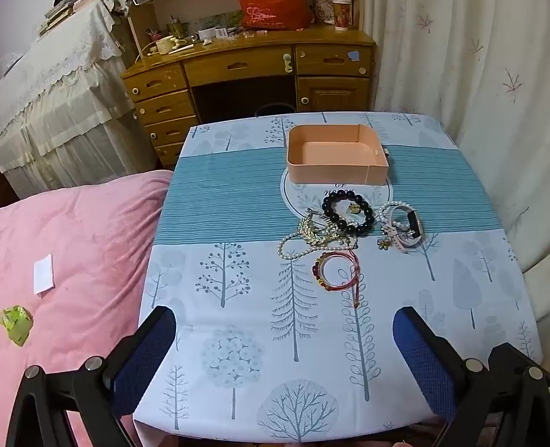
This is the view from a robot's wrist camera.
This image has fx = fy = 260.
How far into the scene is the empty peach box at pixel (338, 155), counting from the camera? Roughly 50.2 cm.
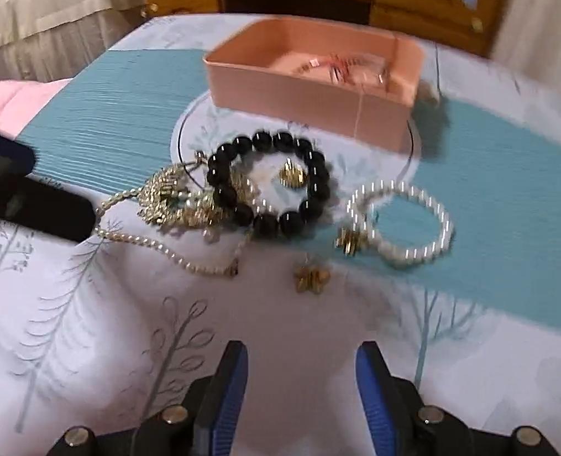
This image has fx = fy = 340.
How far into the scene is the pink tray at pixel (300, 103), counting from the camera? Roughly 25.1 cm.
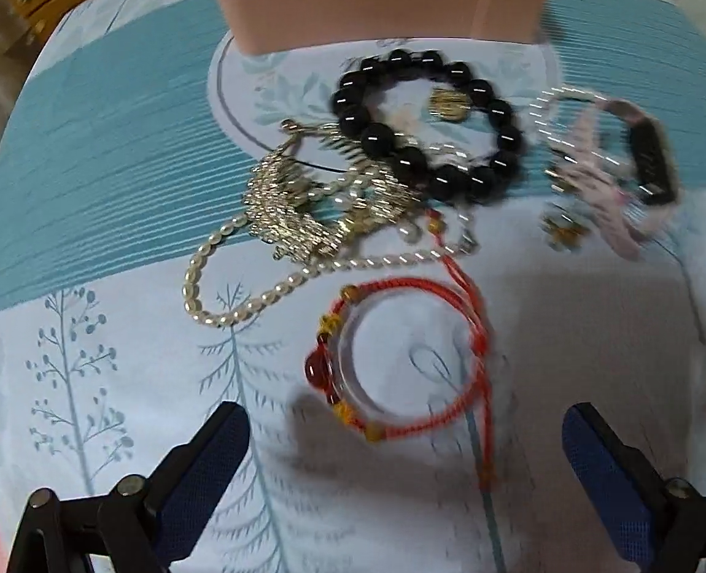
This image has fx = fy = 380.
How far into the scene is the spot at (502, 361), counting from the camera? Roughly 13.4 cm.
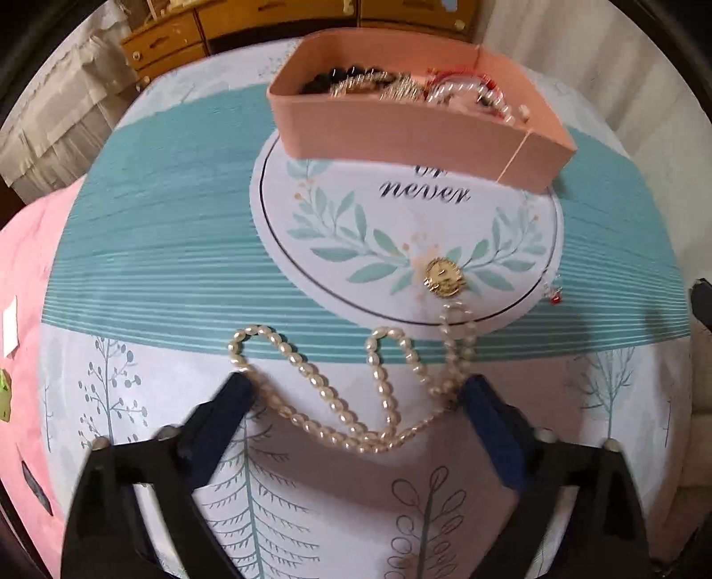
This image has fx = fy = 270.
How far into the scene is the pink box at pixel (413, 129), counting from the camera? Roughly 12.0 cm.
